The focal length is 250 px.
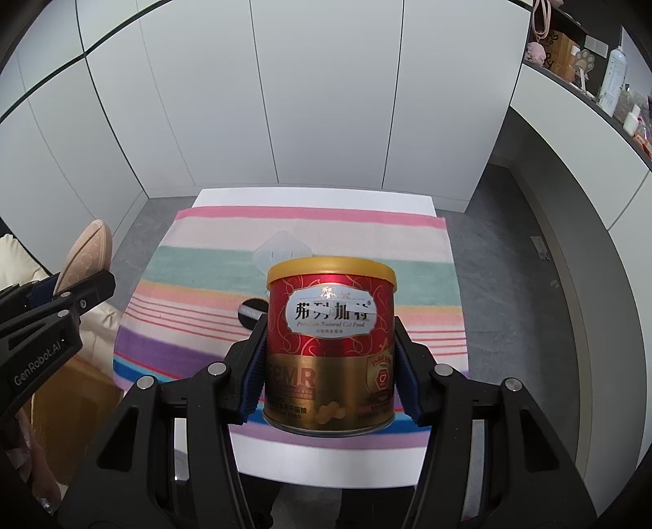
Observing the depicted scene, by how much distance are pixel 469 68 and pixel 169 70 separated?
1083 mm

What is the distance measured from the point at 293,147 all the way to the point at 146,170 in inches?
34.22

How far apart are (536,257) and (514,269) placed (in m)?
0.213

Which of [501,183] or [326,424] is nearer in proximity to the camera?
[326,424]

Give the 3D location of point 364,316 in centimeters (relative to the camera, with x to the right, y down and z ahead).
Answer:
(1.3, 2.0, 8.3)

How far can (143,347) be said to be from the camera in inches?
13.01

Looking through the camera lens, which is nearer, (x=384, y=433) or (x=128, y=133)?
(x=384, y=433)

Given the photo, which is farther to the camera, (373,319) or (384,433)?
(384,433)

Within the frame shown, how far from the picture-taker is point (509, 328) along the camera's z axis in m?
0.764

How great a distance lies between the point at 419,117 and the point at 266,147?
0.610 m

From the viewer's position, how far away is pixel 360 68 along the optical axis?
640 millimetres

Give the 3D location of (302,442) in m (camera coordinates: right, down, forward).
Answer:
(-0.031, 0.246, 0.265)

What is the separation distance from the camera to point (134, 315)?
0.358 m

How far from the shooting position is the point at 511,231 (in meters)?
1.034

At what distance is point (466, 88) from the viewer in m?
0.614

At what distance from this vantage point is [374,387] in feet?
0.256

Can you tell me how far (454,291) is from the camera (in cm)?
38.5
